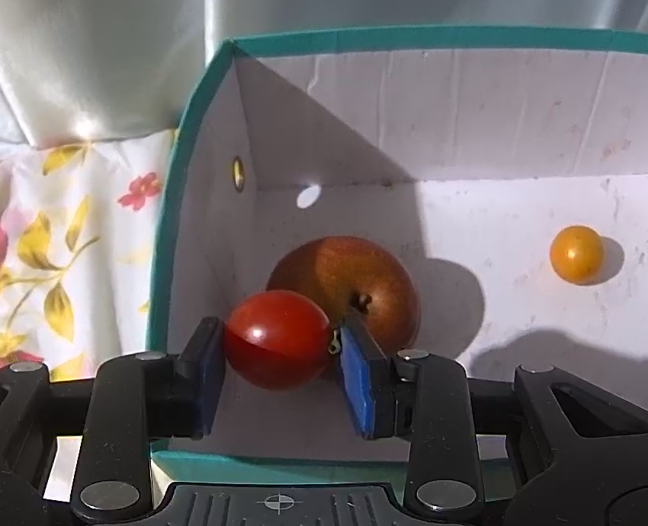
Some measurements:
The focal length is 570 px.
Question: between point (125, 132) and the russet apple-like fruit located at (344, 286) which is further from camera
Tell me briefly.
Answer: Looks like point (125, 132).

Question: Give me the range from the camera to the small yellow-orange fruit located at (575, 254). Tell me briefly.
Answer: It's roughly 27.8 cm from the lens.

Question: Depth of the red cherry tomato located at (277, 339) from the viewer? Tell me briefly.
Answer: I'd estimate 13.8 cm.

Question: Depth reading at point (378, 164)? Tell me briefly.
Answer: 33.1 cm, roughly.

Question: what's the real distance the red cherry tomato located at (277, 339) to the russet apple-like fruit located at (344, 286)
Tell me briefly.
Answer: I get 10.0 cm.

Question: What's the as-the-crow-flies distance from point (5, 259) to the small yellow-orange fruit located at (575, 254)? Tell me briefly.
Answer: Close to 33.2 cm.

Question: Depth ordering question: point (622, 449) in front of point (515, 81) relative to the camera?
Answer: Yes.

